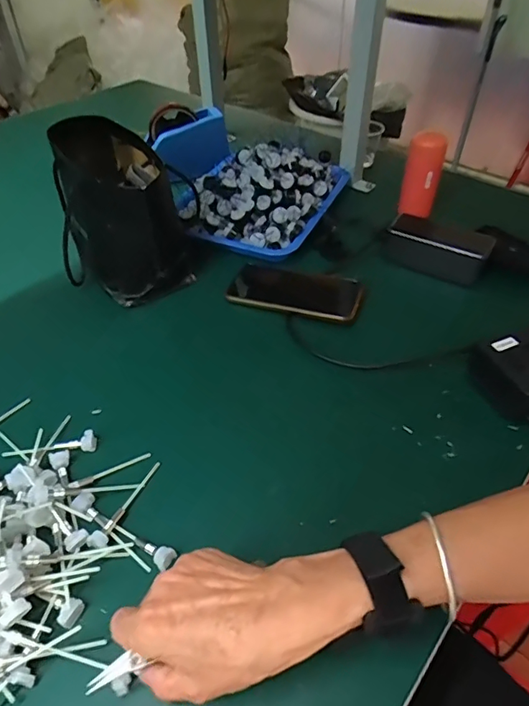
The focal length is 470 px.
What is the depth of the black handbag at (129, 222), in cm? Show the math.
Edge pixels: (98, 116), (137, 305)
Physical span ≈ 24.1 cm
Span in the image = √((137 - 98)² + (305 - 116)²) = 193 px
Distance = focal length × physical span / span in the image = 470 × 24.1 / 193 = 58.7 cm
